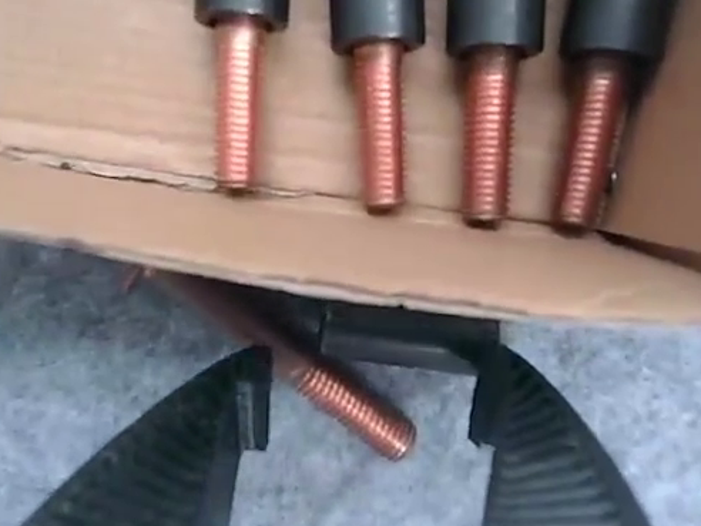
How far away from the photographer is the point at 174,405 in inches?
4.14

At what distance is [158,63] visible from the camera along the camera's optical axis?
126 mm

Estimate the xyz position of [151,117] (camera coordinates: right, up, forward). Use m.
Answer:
(-0.040, 0.029, 0.128)

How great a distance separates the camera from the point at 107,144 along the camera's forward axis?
0.424ft

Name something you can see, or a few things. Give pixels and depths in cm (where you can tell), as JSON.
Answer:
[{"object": "cardboard box", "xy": [318, 253]}, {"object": "loose copper bolt", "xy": [339, 402], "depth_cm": 13.0}, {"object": "grey counter", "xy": [4, 331], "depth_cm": 14.6}]

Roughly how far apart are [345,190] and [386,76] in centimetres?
2.4

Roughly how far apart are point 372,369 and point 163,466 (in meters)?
0.055

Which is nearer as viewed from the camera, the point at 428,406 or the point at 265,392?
the point at 265,392

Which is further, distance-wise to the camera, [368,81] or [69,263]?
[69,263]

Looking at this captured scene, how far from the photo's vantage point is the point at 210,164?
0.128 metres

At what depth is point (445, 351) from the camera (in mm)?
120

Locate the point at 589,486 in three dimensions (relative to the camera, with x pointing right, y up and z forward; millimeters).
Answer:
(33, -31, 89)

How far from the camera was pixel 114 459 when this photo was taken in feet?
0.305

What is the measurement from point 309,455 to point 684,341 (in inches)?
3.21

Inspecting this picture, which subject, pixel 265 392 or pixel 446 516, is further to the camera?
pixel 446 516

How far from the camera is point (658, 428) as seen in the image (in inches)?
5.25

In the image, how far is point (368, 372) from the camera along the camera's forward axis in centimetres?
13.7

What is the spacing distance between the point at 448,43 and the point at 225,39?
0.129 feet
